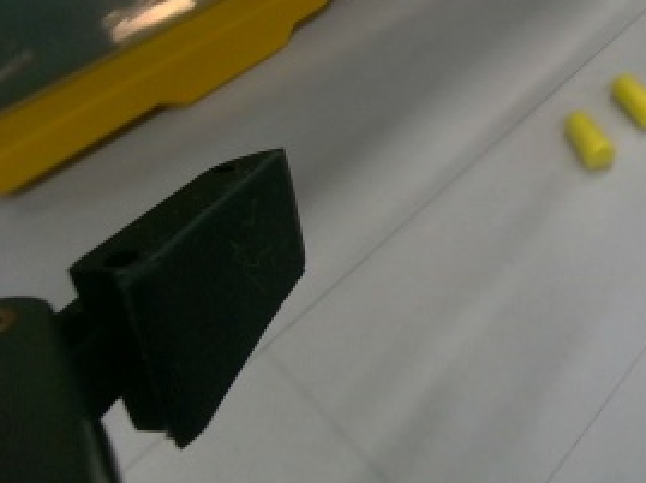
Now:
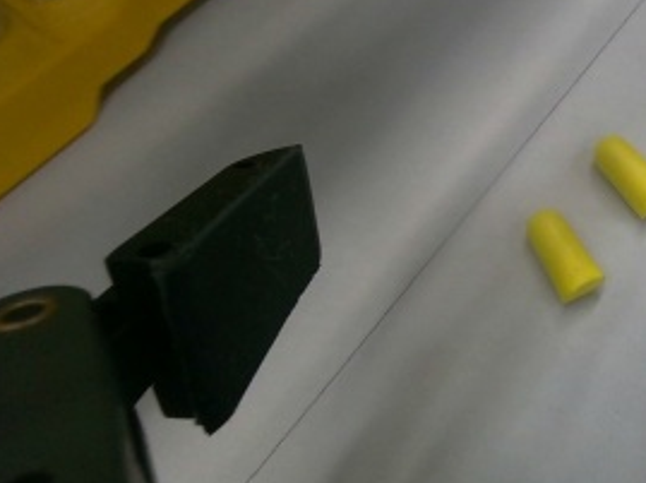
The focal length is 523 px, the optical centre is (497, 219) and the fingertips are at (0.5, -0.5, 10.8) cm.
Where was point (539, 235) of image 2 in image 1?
[572, 124]
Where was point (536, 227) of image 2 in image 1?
[570, 119]
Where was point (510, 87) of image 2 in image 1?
[555, 49]
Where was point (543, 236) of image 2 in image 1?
[574, 124]
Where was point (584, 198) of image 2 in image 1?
[603, 113]
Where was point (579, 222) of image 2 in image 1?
[599, 121]
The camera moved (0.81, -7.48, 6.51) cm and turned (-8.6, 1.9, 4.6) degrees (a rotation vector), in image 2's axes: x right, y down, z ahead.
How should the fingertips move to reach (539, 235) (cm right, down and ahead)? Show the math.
Same point in image 1: (572, 124)
Lens distortion: small
Without the rotation = (572, 124) rotated by (8.6, -1.9, -4.6) degrees = (546, 35)
Shift in y = 35 - 235 = -200 px
Pixels from centre = 35 - 219 = -184 px
Depth = (focal length · move down - pixels from centre · move ahead) / shift = (523 · (-7.48) - (-184) · 6.51) / (-200) = (-3912.04 - (-1197.84)) / (-200) = -2714.2 / (-200) = 13.6 cm
Right of the camera = (x - centre x) · depth / focal length = (539 - 497) · 13.6 / 523 = 1.1 cm
Down from the camera = (y - centre y) · depth / focal length = (235 - 219) · 13.6 / 523 = 0.4 cm
Offset = (right, down, depth) - fingertips = (1.1, 0.4, 13.6) - (0.5, -0.5, 10.8) = (0.6, 0.9, 2.8) cm
If I closed now, would that point be between the fingertips? no
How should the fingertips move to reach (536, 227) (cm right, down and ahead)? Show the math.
Same point in image 1: (570, 119)
Lens distortion: small
Without the rotation = (570, 119) rotated by (8.6, -1.9, -4.6) degrees = (543, 30)
Shift in y = 30 - 227 = -197 px
Pixels from centre = 30 - 219 = -189 px
Depth = (focal length · move down - pixels from centre · move ahead) / shift = (523 · (-7.48) - (-189) · 6.51) / (-197) = (-3912.04 - (-1230.39)) / (-197) = -2681.65 / (-197) = 13.6 cm
Right of the camera = (x - centre x) · depth / focal length = (536 - 497) · 13.6 / 523 = 1.0 cm
Down from the camera = (y - centre y) · depth / focal length = (227 - 219) · 13.6 / 523 = 0.2 cm
Offset = (right, down, depth) - fingertips = (1.0, 0.2, 13.6) - (0.5, -0.5, 10.8) = (0.5, 0.7, 2.8) cm
If I closed now, would that point be between the fingertips? no
